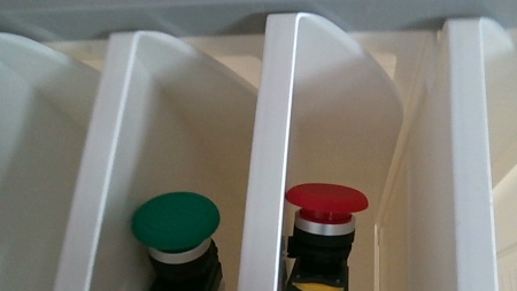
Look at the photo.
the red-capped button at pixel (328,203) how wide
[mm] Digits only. 18
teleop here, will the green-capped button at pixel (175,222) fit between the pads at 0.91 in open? no
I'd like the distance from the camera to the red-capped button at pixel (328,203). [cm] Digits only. 20.1
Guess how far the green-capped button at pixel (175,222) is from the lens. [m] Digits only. 0.196
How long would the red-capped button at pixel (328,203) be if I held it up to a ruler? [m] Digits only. 0.034
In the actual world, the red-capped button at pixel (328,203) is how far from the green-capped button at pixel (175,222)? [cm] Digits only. 6.8
